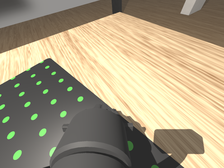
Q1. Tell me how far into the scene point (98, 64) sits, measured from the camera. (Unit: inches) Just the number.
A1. 13.1

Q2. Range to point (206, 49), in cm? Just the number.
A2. 32.6

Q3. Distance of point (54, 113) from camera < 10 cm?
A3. no

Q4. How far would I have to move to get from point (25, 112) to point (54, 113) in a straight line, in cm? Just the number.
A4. 8.8

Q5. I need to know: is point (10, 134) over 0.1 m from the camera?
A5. yes

